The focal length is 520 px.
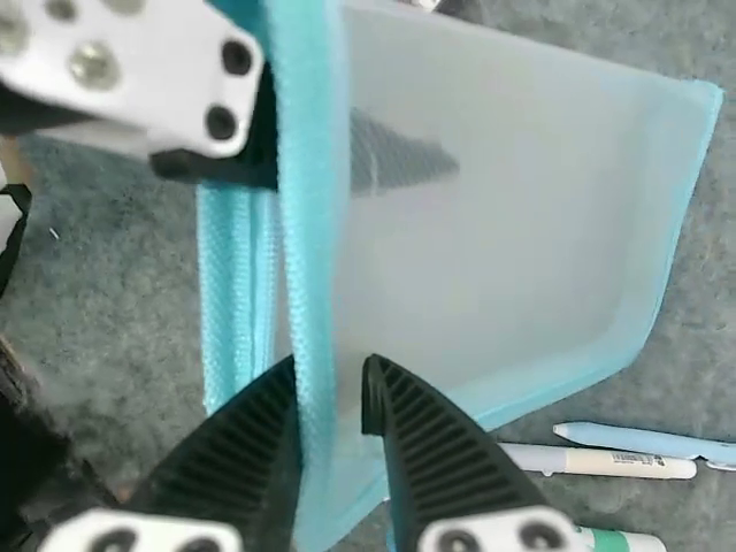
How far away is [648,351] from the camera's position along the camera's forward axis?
0.874 ft

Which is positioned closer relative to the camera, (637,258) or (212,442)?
(212,442)

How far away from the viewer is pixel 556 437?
264 mm

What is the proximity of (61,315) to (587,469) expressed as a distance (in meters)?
0.259

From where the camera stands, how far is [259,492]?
0.084 meters

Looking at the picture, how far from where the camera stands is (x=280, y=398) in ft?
0.349

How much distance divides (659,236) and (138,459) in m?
0.272

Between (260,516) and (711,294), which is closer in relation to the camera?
(260,516)

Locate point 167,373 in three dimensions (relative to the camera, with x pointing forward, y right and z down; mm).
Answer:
(241, -98, 45)

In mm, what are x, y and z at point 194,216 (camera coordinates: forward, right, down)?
(231, -82, -27)

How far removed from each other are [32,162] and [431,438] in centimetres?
21.2

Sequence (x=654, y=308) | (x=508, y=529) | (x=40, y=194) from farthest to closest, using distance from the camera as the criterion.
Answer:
(x=654, y=308), (x=40, y=194), (x=508, y=529)

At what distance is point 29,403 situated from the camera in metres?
0.237

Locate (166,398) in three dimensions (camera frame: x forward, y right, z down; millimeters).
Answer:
(243, -99, 57)

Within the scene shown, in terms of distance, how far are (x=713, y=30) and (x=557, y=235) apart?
13.1 centimetres

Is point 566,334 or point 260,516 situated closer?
point 260,516

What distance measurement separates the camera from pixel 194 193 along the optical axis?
0.756 ft

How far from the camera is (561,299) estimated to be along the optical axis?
0.234m

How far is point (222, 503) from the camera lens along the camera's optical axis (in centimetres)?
8.1

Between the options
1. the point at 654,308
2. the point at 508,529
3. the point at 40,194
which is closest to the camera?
the point at 508,529

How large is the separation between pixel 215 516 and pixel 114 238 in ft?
0.605

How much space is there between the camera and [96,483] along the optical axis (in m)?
0.247
